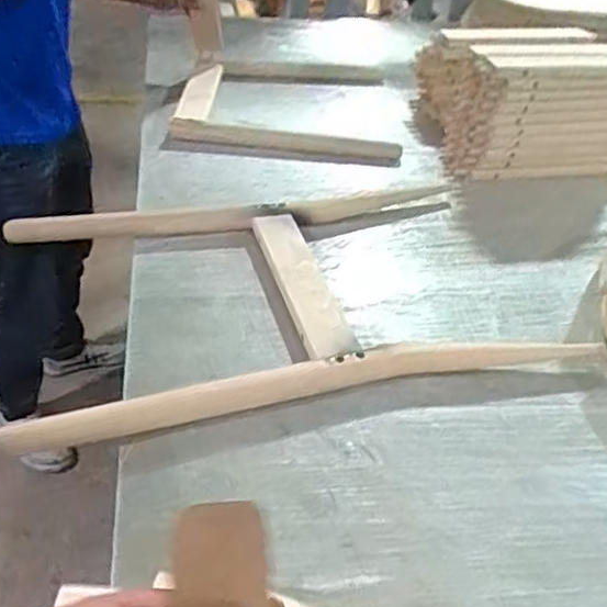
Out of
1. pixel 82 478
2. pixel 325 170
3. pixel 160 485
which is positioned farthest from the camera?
pixel 82 478

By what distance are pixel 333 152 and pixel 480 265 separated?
382 millimetres

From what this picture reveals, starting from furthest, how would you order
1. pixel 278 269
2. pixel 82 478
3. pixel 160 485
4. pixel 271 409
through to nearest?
pixel 82 478
pixel 278 269
pixel 271 409
pixel 160 485

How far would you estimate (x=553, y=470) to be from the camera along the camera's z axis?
700 millimetres

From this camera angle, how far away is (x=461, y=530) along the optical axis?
25.05 inches

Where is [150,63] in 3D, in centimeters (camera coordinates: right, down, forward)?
(-40.2, -63.3, 184.1)

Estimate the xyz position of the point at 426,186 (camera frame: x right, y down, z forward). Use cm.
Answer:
(21.3, -20.3, 119.5)

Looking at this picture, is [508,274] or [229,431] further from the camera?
[508,274]

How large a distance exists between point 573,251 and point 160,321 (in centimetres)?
61.5

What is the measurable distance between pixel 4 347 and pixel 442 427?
1.341 metres

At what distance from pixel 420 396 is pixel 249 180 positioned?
56.9 centimetres

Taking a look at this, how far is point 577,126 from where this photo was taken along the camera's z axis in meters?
1.232

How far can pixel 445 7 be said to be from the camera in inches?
105.85

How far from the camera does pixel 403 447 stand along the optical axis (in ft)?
2.365

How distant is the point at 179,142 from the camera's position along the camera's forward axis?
1276 millimetres

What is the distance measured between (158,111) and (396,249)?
670 mm

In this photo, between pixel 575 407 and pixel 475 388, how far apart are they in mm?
114

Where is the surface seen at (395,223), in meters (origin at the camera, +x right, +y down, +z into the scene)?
(0.148, -0.128, 1.104)

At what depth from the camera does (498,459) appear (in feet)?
2.324

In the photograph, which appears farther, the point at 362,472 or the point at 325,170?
the point at 325,170

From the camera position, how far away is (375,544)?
2.046 ft

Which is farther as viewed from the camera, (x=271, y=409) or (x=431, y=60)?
(x=431, y=60)

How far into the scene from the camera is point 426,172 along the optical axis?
1241 millimetres
